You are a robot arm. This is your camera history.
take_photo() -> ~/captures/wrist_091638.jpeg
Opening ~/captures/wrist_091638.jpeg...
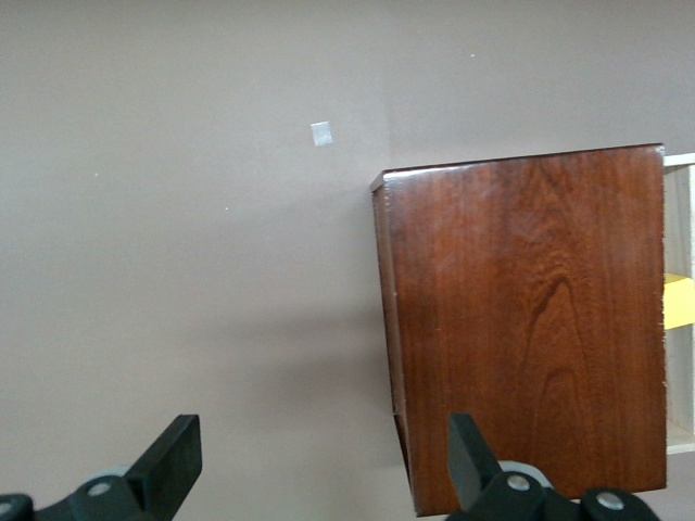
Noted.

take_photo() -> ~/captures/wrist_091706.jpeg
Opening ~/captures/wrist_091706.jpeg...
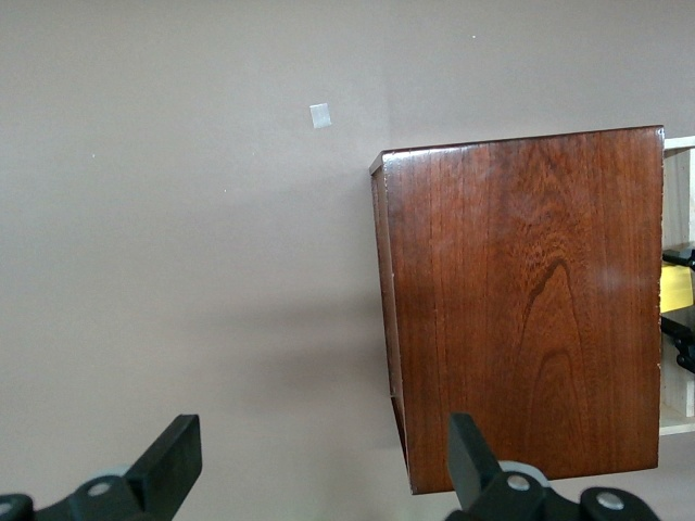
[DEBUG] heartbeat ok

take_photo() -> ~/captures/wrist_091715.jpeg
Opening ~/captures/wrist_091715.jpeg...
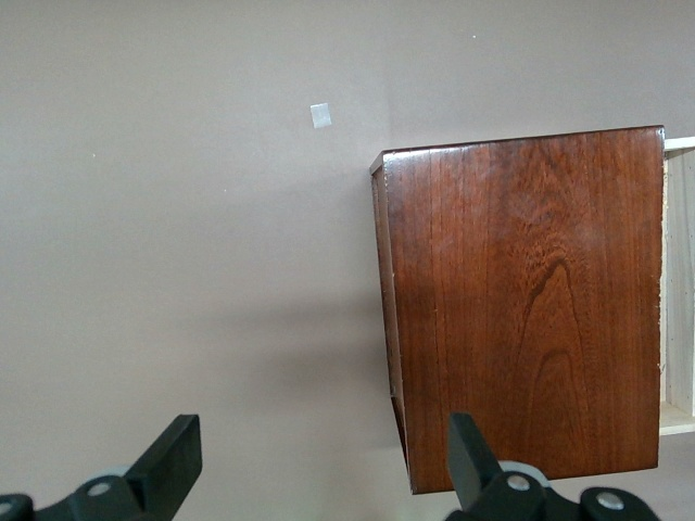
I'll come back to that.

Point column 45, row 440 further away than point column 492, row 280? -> yes
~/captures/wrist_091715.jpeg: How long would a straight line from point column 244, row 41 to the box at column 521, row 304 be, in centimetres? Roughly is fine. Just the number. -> 47
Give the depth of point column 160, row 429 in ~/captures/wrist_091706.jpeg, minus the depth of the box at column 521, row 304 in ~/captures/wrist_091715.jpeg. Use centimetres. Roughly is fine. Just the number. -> 23
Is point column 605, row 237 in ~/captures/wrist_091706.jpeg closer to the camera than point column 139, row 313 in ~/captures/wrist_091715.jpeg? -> yes
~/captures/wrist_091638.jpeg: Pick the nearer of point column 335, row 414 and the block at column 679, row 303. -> block at column 679, row 303
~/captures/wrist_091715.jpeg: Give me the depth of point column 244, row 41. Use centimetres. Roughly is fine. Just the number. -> 55
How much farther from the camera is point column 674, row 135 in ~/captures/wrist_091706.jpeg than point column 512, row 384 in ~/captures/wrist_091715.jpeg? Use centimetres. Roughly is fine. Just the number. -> 17
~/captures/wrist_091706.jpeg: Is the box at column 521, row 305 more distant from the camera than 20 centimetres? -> yes
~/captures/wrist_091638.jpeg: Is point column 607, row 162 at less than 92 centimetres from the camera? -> yes
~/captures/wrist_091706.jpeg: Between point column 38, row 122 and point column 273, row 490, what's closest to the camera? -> point column 38, row 122
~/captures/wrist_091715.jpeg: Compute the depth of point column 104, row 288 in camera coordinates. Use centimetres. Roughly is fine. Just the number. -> 60
